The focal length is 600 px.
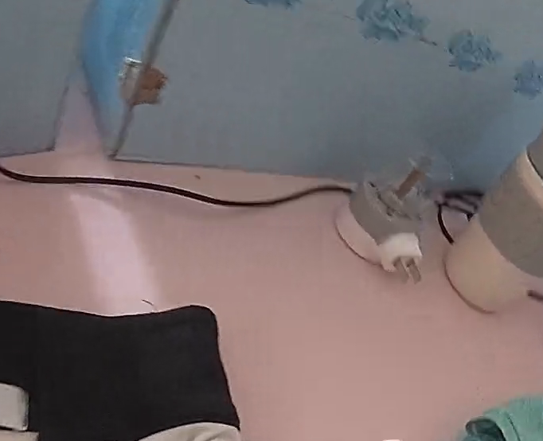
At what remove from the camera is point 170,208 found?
37.6cm

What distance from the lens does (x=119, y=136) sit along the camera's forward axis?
0.371 m

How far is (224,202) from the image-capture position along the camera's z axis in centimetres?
38.7

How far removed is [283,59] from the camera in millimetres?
369

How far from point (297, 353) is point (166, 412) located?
4.25 inches

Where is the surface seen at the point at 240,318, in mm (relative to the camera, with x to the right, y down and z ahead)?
(-17, 56, 336)

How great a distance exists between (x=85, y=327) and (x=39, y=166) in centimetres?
12.6

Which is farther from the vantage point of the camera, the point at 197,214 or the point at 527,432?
the point at 197,214

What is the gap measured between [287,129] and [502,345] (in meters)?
0.233

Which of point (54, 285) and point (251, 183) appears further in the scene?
point (251, 183)

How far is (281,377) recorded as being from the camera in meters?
0.318

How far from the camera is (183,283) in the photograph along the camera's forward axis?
0.336 m

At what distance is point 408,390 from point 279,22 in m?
0.238

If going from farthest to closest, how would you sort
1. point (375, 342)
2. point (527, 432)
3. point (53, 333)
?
1. point (375, 342)
2. point (527, 432)
3. point (53, 333)

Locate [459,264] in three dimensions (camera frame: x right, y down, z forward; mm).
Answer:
(146, 31, 446)

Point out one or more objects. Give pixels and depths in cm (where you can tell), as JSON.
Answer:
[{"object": "plug adapter", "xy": [387, 225], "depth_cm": 40.5}, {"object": "pink table", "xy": [283, 275], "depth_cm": 37.8}, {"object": "blue foam boards", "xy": [346, 44], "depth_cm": 37.5}, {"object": "lidded cup", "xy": [529, 219], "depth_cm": 38.7}, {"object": "black cable", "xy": [107, 182]}]

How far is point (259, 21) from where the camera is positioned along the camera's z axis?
34.0 centimetres

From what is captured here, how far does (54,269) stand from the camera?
30.2 centimetres
